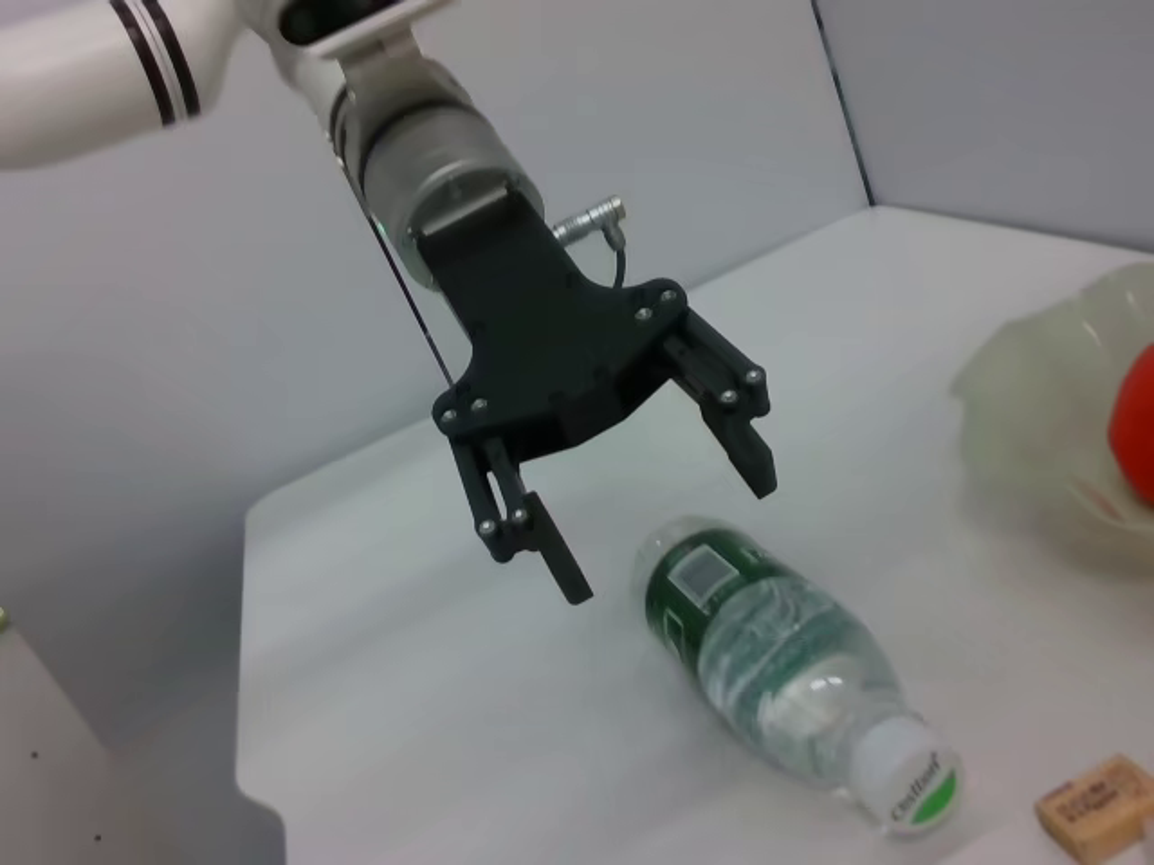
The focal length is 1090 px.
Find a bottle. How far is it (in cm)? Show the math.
Position in the image: (779, 656)
Endpoints: (739, 735), (855, 619)
Apparent size = sqrt((855 - 739)^2 + (735 - 619)^2) = 164 px
Real size ≈ 5.9 cm
Distance = focal length * real size / apparent size = 1090 * 5.9 / 164 = 39.2 cm
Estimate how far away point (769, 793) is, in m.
0.397
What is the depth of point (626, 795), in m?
0.425
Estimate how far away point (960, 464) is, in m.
0.545
